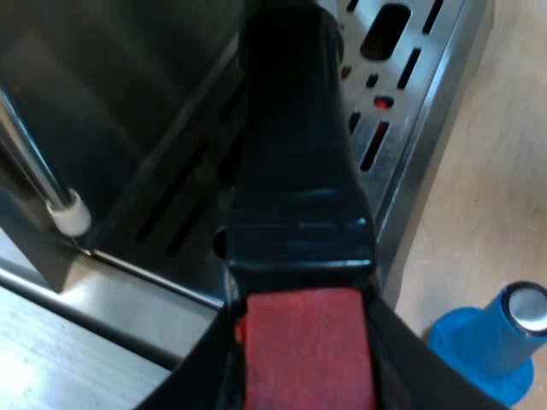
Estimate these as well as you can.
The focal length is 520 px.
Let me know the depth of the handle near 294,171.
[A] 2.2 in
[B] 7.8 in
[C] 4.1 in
C
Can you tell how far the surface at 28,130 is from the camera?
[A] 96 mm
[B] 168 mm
B
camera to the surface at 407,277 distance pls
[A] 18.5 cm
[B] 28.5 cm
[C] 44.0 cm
B
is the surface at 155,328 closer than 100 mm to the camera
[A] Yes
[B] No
B
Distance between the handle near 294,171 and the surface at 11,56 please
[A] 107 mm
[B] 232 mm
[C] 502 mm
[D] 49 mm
A
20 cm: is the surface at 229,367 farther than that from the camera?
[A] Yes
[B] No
B
